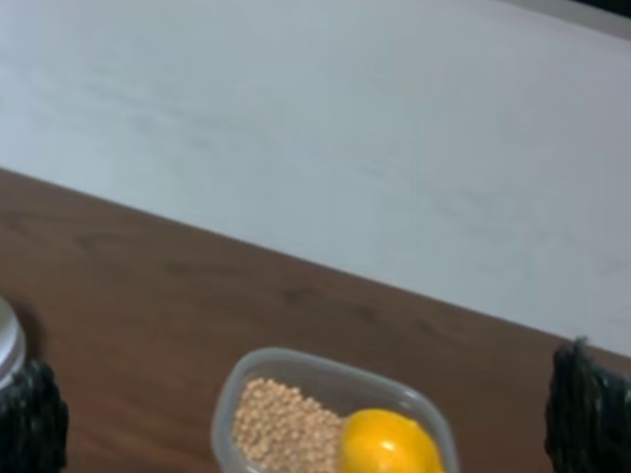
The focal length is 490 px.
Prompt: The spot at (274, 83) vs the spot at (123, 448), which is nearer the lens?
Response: The spot at (123, 448)

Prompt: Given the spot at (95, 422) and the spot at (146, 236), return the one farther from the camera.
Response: The spot at (146, 236)

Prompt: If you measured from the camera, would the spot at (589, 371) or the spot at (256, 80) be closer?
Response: The spot at (589, 371)

